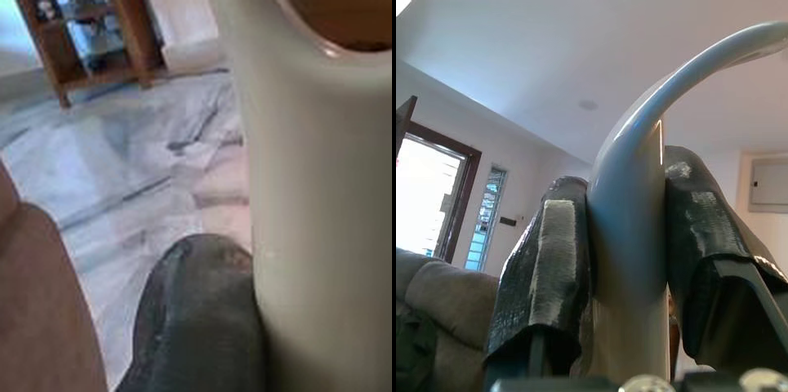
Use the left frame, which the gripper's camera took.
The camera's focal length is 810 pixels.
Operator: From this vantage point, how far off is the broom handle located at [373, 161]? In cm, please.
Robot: From the lens, the broom handle located at [373, 161] is about 6.4 centimetres away.
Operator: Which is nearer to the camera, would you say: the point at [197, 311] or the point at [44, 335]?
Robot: Of the point at [197, 311] and the point at [44, 335], the shallower in depth is the point at [197, 311].
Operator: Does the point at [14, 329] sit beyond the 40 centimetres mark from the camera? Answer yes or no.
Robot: Yes
